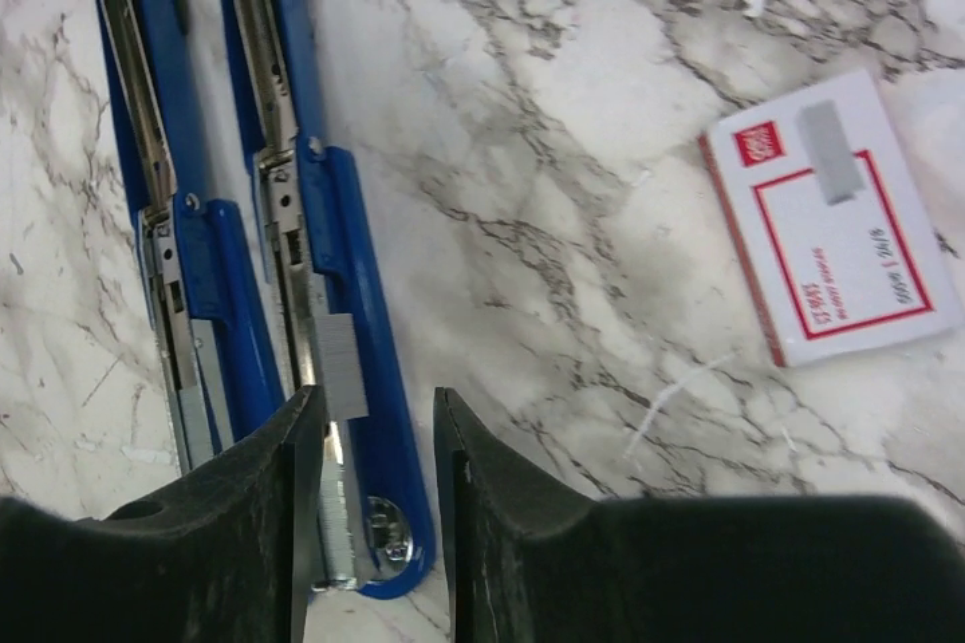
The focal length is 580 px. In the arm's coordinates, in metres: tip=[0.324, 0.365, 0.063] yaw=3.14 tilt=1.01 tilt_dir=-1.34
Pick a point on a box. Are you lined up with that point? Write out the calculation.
Box: at (823, 208)
Going straight down, the gripper lands at: (437, 393)
Gap right in the image ≈ 0.108 m
Gap up in the image ≈ 0.047 m
Image right, in the arm's axes = (cos(yaw), sin(yaw)) = (cos(3.14), sin(3.14)) = (-1.000, 0.002)
Image up, in the arm's axes = (-sin(yaw), cos(yaw)) = (-0.002, -1.000)
Move = gap right * image right + gap up * image up = 0.108 * (-1.000, 0.002) + 0.047 * (-0.002, -1.000) = (-0.108, -0.047) m
New position = tip + move = (0.324, 0.365) + (-0.108, -0.047) = (0.216, 0.318) m
Length of the move = sqrt((-0.108)^2 + (-0.047)^2) = 0.118 m
Lined up (within 0.02 m)? 0.118 >= 0.02, so no
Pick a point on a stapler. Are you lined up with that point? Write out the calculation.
Stapler: at (239, 361)
Going straight down, the gripper lands at: (437, 393)
Gap right in the image ≈ -0.070 m
Gap up in the image ≈ 0.012 m
Image right, in the arm's axes = (cos(yaw), sin(yaw)) = (cos(3.14), sin(3.14)) = (-1.000, 0.002)
Image up, in the arm's axes = (-sin(yaw), cos(yaw)) = (-0.002, -1.000)
Move = gap right * image right + gap up * image up = -0.070 * (-1.000, 0.002) + 0.012 * (-0.002, -1.000) = (0.070, -0.012) m
New position = tip + move = (0.324, 0.365) + (0.070, -0.012) = (0.394, 0.353) m
Length of the move = sqrt(0.070^2 + (-0.012)^2) = 0.071 m
Lined up (within 0.02 m)? 0.071 >= 0.02, so no
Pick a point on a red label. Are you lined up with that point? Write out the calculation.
Red label: at (760, 144)
Going straight down, the gripper lands at: (437, 393)
Gap right in the image ≈ 0.095 m
Gap up in the image ≈ 0.065 m
Image right, in the arm's axes = (cos(yaw), sin(yaw)) = (cos(3.14), sin(3.14)) = (-1.000, 0.002)
Image up, in the arm's axes = (-sin(yaw), cos(yaw)) = (-0.002, -1.000)
Move = gap right * image right + gap up * image up = 0.095 * (-1.000, 0.002) + 0.065 * (-0.002, -1.000) = (-0.095, -0.065) m
New position = tip + move = (0.324, 0.365) + (-0.095, -0.065) = (0.229, 0.300) m
Length of the move = sqrt((-0.095)^2 + (-0.065)^2) = 0.115 m
Lined up (within 0.02 m)? 0.115 >= 0.02, so no
